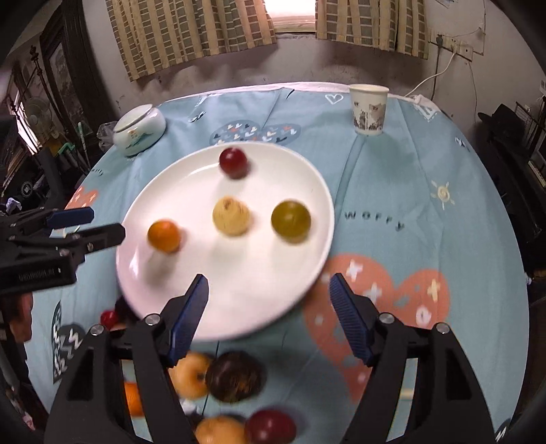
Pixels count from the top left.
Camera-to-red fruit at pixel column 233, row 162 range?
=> about 252 millimetres
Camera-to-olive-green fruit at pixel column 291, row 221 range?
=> about 186 millimetres
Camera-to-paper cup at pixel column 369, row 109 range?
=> about 272 millimetres
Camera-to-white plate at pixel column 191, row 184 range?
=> about 281 millimetres
